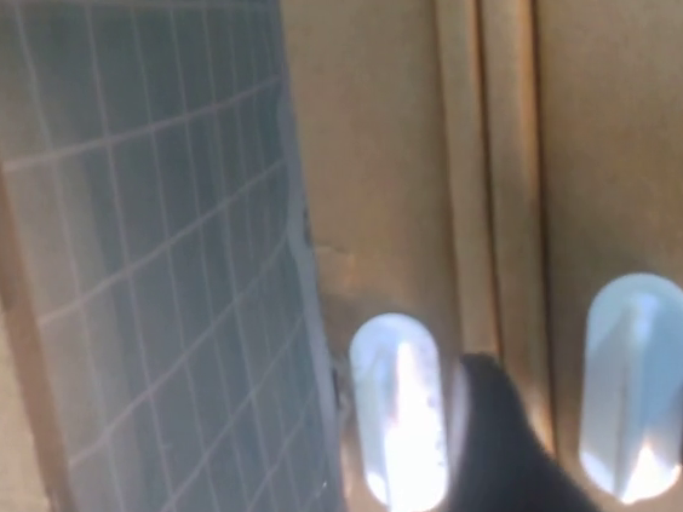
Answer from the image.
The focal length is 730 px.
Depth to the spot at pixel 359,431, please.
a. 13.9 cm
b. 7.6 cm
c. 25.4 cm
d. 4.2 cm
a. 13.9 cm
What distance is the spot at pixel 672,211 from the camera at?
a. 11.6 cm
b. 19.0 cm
a. 11.6 cm
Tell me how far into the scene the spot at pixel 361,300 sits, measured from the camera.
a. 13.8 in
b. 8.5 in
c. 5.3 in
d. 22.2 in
c. 5.3 in
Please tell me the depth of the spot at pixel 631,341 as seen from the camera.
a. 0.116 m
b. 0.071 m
a. 0.116 m
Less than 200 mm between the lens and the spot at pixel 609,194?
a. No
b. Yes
b. Yes
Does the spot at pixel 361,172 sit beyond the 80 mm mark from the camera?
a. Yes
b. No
a. Yes
